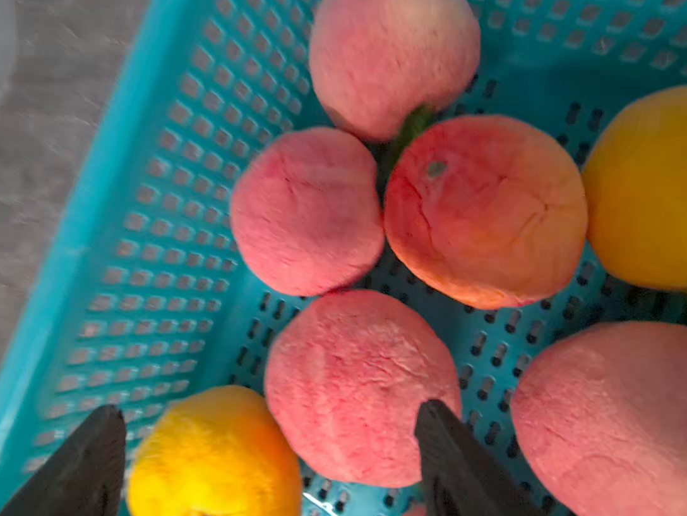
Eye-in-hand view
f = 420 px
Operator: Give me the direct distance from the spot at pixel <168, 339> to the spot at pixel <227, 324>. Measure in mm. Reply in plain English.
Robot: The real-world distance between the spot at pixel <168, 339> and the spot at pixel <227, 324> is approximately 39 mm.
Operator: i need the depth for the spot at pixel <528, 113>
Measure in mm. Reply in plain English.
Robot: The spot at pixel <528, 113> sits 212 mm from the camera.
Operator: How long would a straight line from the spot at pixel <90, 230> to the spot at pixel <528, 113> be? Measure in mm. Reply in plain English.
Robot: Straight-line distance, the spot at pixel <90, 230> to the spot at pixel <528, 113>: 197 mm.
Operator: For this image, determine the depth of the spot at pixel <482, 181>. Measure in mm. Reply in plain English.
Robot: The spot at pixel <482, 181> lies at roughly 149 mm from the camera.
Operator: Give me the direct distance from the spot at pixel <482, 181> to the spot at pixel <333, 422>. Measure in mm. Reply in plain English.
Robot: The vector from the spot at pixel <482, 181> to the spot at pixel <333, 422> has a length of 92 mm.
